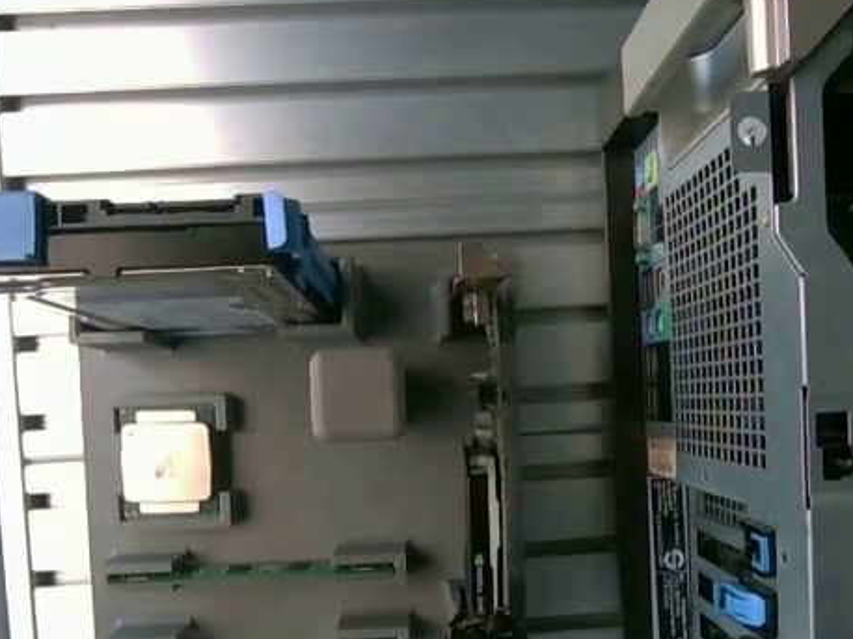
> need width of the grey block at pixel (360, 397)
Answer in centimetres.
2.8 cm.
> what depth is the grey block at pixel (360, 397) at
Answer in centimetres.
22.9 cm.
